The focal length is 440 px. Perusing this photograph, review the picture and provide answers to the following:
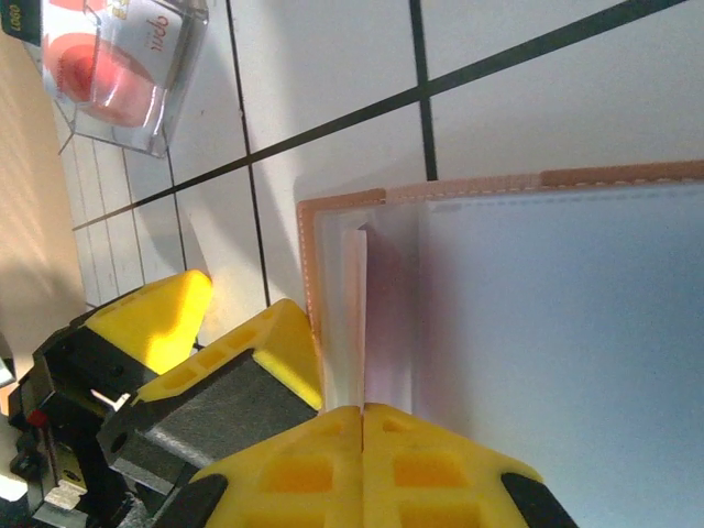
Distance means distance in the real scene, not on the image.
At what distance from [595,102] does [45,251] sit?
0.732 metres

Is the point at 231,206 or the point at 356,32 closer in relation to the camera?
the point at 356,32

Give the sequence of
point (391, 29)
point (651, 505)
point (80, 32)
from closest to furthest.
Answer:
point (651, 505), point (391, 29), point (80, 32)

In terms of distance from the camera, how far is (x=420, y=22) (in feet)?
0.370

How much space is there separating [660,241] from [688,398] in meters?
0.028

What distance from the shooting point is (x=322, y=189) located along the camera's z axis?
155 millimetres

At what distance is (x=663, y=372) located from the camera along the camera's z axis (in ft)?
0.256

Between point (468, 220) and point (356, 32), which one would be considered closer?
point (468, 220)

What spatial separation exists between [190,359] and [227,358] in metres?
0.016

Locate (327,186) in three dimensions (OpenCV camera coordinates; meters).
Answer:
(-0.009, -0.029, 0.153)

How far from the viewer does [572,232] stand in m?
0.088

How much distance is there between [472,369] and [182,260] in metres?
0.217

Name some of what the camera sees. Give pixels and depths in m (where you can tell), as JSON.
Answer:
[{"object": "open card holder", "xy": [550, 331], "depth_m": 0.093}, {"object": "clear case", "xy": [116, 77]}]

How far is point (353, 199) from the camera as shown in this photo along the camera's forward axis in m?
0.142

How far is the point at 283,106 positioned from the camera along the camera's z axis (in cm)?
16.6

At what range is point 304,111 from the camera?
0.156 metres

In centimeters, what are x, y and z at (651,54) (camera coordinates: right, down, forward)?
(5.4, -3.8, 7.7)

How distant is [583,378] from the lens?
8.9cm
